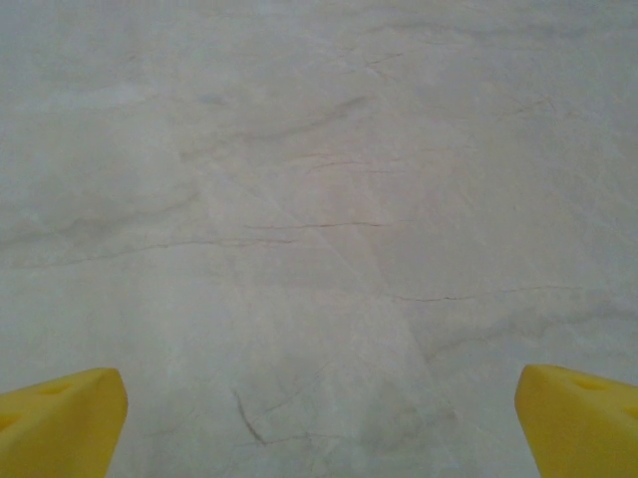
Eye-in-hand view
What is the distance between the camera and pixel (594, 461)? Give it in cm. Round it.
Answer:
Close to 7 centimeters.
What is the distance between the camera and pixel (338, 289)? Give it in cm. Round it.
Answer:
Close to 16 centimeters.
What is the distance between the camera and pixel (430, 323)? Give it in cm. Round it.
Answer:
Close to 16 centimeters.
